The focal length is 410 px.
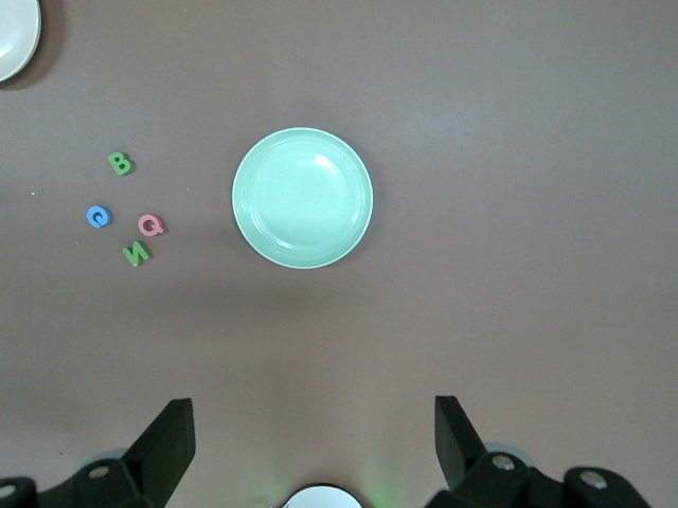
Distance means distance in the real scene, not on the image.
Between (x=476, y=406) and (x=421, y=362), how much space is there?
4.74 inches

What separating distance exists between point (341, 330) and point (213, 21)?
48.0cm

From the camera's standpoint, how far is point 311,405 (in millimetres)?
670

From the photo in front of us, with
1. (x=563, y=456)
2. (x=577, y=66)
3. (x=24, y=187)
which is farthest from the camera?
(x=563, y=456)

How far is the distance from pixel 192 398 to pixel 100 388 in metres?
0.156

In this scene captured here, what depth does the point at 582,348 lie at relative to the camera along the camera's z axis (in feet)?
2.083

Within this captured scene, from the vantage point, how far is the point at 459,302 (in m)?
0.626

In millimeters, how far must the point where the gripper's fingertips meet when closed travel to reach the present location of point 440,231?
478

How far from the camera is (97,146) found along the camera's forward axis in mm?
596

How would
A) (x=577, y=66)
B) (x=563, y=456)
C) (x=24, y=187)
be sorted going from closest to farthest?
(x=577, y=66)
(x=24, y=187)
(x=563, y=456)

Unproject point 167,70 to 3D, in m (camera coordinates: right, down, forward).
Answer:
(-0.244, -0.261, 0.572)

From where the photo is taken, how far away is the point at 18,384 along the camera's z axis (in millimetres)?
680

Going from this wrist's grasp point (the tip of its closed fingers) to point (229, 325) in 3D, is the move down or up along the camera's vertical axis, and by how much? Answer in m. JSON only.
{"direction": "down", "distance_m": 0.050}

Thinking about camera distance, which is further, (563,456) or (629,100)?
(563,456)

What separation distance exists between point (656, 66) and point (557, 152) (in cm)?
16.5

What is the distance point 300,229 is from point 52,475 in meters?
0.627

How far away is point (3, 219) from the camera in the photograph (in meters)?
0.624

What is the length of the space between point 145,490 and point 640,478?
848 mm

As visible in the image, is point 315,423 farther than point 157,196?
Yes

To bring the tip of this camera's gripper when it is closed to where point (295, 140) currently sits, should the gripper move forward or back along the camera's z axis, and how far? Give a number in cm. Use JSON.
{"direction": "forward", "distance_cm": 41.3}

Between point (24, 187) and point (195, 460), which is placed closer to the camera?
point (24, 187)

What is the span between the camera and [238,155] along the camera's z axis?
592 mm

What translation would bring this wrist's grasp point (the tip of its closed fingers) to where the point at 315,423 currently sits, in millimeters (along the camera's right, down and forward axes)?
(-33, 219, 513)

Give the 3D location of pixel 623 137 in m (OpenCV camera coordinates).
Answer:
(0.396, -0.167, 0.570)

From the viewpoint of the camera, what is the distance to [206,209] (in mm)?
609

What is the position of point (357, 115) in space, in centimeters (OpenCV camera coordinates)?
(2.3, -19.7, 57.6)

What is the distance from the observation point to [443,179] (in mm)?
590
